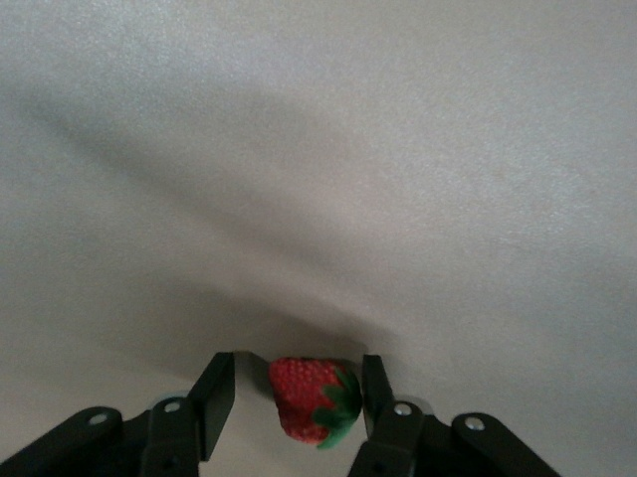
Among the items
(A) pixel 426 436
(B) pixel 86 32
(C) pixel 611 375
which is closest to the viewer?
(A) pixel 426 436

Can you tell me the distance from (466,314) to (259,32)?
0.129 m

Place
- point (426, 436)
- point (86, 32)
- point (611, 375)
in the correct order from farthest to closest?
point (611, 375) > point (86, 32) > point (426, 436)

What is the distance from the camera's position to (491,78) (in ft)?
0.433

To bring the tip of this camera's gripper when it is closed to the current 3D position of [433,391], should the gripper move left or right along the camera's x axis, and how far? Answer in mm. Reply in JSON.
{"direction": "right", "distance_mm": 57}

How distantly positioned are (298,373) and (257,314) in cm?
2.9

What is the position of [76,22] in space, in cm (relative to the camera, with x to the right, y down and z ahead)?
(-8.4, -7.6, 13.1)

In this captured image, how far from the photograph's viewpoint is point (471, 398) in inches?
6.30

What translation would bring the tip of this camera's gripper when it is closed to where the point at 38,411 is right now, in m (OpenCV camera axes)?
(-0.113, 0.011, 0.002)

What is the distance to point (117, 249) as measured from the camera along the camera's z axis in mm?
149

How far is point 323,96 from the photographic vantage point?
135 millimetres

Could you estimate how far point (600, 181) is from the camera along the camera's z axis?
0.456 ft

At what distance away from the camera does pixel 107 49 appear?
133mm

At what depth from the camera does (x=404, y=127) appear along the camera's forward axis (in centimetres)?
13.6

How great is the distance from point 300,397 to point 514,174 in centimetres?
11.2

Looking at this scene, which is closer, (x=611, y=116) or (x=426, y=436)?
(x=426, y=436)

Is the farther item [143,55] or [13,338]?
[13,338]

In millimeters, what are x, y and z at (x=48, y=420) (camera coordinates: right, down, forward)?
(-120, 78, 167)

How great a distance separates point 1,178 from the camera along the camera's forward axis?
0.144 meters

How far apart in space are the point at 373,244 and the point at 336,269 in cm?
1.7

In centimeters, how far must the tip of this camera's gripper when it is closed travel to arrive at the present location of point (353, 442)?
3.5

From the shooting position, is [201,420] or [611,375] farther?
[611,375]

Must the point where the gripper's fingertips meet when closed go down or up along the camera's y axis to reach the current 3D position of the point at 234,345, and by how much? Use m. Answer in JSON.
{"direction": "up", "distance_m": 0.020}

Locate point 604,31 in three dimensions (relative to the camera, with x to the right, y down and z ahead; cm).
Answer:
(9.4, -7.1, 12.8)

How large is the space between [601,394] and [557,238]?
7.2 centimetres

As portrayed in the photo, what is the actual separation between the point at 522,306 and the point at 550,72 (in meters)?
0.086

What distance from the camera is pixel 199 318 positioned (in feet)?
0.507
